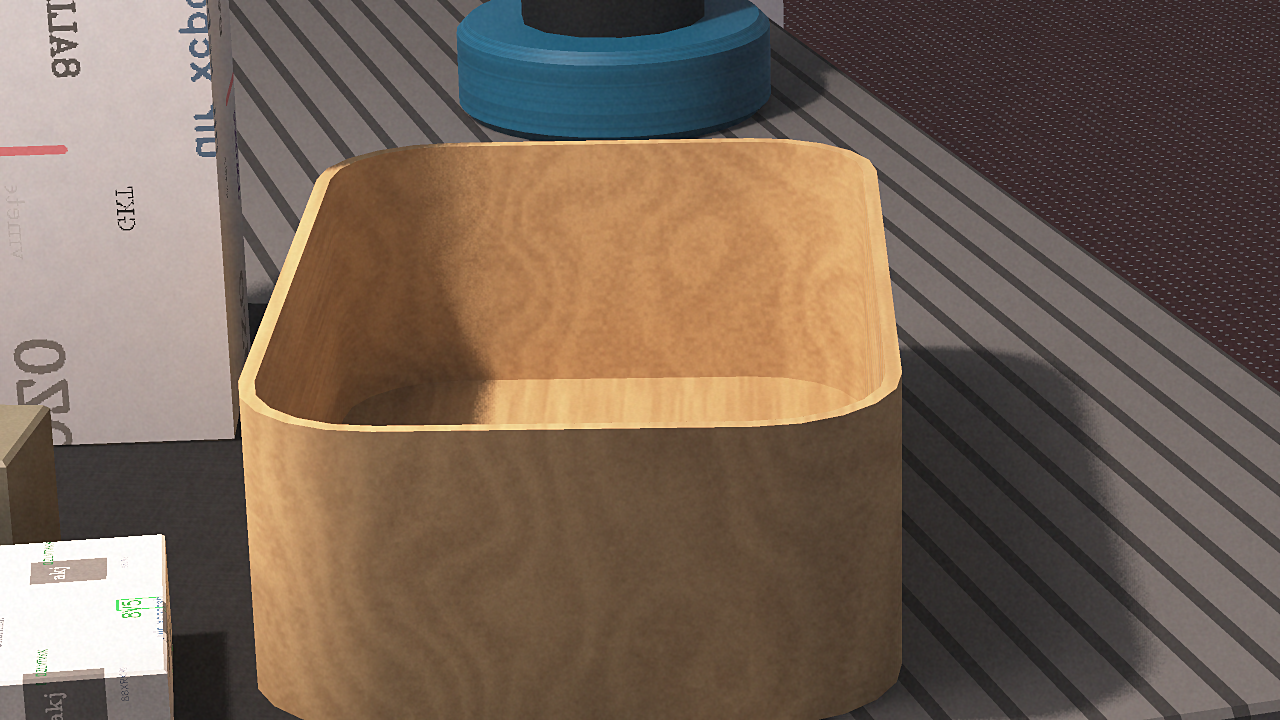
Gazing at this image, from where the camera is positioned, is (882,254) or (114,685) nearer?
(114,685)

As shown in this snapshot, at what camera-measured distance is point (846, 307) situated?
1043 mm

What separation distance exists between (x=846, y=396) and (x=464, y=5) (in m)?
0.521

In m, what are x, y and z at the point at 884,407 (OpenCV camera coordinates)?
(0.057, 0.011, 0.839)

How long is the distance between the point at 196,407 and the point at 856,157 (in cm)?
20.1

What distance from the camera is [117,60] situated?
0.997 metres

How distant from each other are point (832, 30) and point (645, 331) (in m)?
3.934

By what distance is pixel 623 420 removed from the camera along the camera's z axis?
3.397ft

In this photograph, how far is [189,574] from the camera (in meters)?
0.943

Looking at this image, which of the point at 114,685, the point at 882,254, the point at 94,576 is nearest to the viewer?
the point at 114,685

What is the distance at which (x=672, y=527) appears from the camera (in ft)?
2.725

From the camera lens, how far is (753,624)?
838 mm

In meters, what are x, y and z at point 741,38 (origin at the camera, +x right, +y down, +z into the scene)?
(0.037, -0.118, 1.330)

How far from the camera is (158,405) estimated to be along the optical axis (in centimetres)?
103.1

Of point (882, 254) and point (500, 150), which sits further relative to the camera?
point (500, 150)

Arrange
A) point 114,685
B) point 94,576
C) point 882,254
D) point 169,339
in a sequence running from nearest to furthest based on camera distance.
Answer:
1. point 114,685
2. point 94,576
3. point 882,254
4. point 169,339

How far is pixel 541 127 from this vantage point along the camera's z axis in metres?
1.320

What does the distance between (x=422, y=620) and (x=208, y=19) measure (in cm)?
23.2

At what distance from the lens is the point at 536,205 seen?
105.2 centimetres

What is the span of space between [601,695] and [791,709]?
45 millimetres

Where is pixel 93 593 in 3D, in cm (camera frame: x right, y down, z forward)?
(-13.0, 5.6, 86.0)

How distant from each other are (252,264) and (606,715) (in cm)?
38.5
